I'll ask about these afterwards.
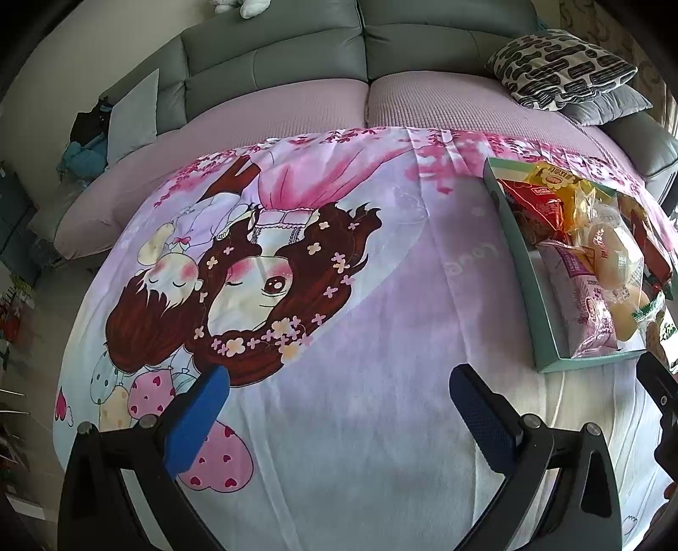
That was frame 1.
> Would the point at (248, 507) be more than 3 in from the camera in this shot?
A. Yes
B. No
A
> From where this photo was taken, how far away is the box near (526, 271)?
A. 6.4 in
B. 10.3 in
A
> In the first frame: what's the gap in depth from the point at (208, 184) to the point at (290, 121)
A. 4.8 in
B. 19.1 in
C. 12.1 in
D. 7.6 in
A
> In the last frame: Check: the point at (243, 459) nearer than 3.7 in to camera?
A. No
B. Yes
A
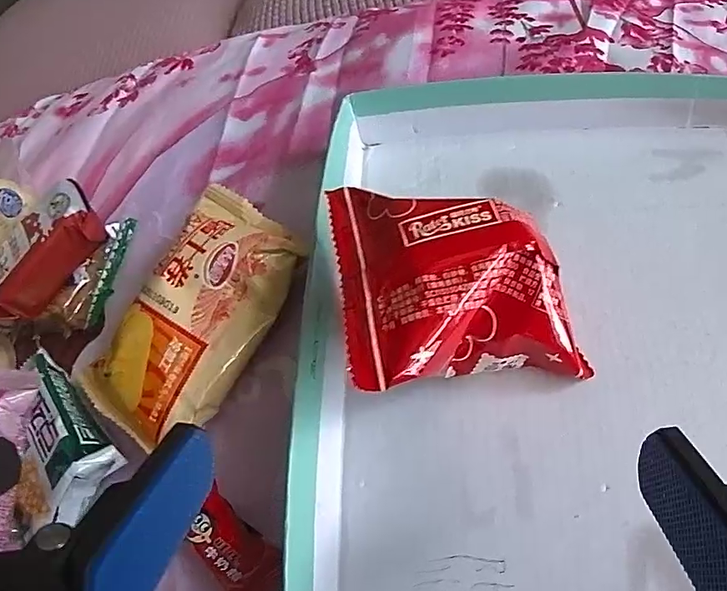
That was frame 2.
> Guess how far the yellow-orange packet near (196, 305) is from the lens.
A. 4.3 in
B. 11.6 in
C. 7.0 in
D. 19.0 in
C
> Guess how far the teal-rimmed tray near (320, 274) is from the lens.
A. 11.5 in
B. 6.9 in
B
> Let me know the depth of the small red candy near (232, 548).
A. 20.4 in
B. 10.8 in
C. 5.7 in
C
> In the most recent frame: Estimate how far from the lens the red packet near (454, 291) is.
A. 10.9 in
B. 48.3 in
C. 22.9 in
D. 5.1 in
D
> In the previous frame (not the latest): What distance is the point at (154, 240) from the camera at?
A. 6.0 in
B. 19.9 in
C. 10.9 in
C
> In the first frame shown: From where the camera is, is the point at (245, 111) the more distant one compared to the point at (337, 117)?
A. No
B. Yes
B
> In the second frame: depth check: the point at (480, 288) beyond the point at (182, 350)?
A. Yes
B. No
B
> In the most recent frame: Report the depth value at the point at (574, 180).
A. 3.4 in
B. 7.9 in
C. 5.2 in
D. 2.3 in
B
